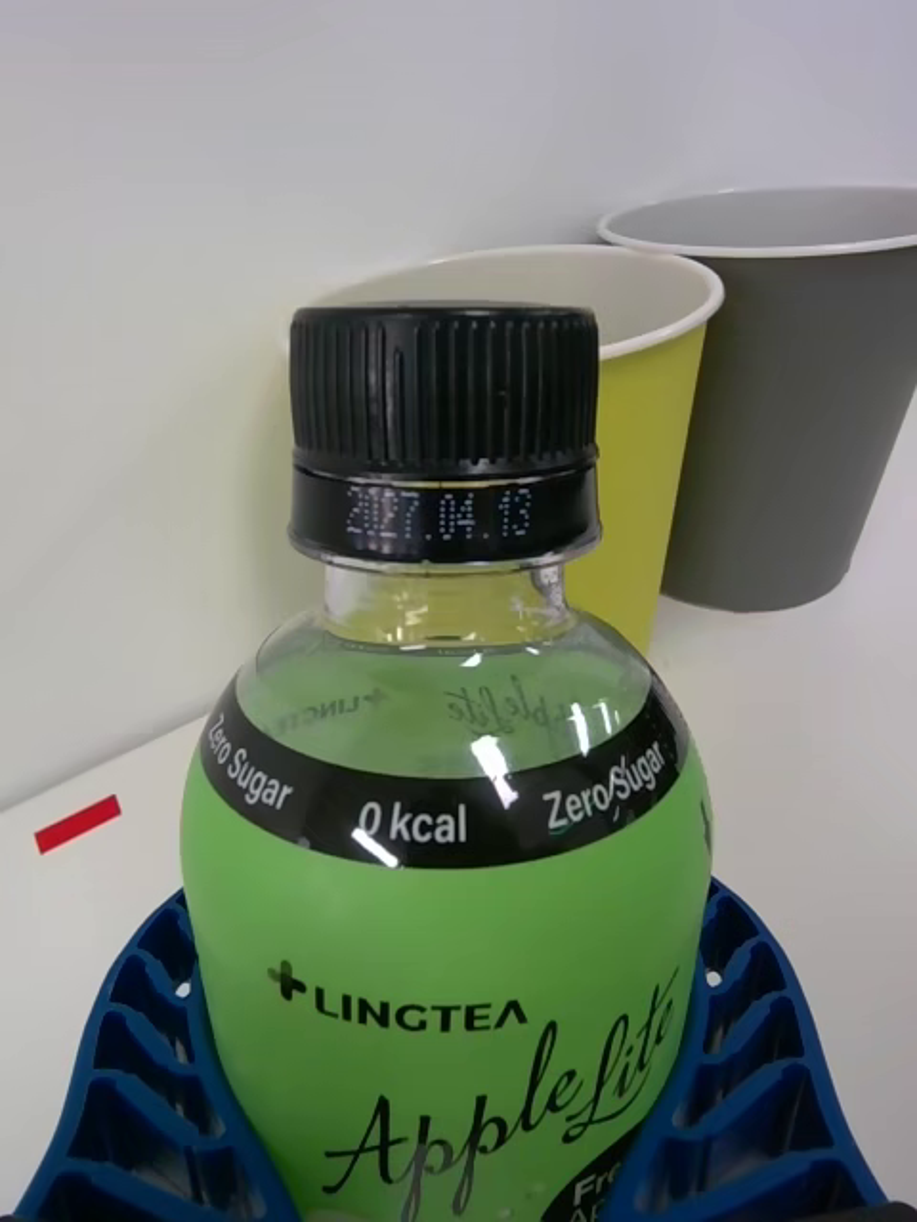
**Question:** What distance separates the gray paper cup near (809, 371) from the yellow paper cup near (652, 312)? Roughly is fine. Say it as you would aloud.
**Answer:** nine centimetres

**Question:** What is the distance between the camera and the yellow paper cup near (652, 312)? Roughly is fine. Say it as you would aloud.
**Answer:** thirty-nine centimetres

